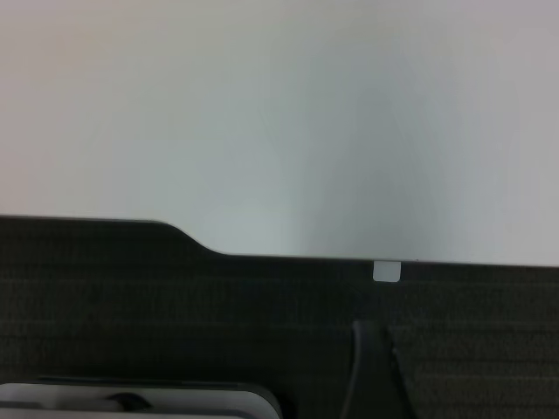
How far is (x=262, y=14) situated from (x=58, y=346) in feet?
2.31

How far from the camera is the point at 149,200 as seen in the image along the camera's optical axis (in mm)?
421

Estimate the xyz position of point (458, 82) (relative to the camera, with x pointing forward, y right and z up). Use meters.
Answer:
(0.432, 0.149, 0.106)

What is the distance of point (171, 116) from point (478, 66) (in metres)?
0.25

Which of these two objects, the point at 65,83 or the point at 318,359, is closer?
the point at 65,83

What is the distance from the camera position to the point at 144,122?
0.43 meters

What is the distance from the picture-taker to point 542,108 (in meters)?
0.43

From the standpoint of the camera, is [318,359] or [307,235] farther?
[318,359]

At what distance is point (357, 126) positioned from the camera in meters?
0.43

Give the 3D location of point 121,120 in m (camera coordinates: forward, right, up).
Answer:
(0.430, -0.123, 0.075)

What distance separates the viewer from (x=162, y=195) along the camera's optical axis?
1.382 ft

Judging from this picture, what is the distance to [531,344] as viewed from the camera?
867mm

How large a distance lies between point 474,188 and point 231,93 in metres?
0.21

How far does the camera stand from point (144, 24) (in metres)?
0.44

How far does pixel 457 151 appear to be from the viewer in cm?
42.5

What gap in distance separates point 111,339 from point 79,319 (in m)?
0.07

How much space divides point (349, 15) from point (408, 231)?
0.606ft

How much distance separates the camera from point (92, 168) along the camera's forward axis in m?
0.42

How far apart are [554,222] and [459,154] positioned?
0.291ft

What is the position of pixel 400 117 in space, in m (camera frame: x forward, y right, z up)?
(0.429, 0.101, 0.078)

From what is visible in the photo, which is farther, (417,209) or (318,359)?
(318,359)
